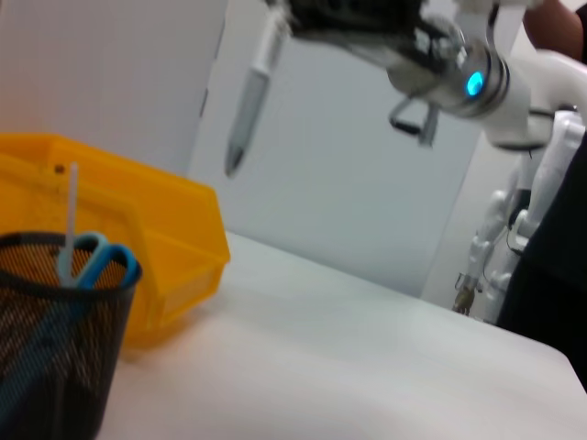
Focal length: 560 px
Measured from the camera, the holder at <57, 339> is 29cm away.
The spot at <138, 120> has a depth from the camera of 71cm.
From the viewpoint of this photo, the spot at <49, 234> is 34cm away.
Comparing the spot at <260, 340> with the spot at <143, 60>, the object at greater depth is the spot at <143, 60>.
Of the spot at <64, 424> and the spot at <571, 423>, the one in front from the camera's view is the spot at <64, 424>.
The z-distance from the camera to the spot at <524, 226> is 183cm.
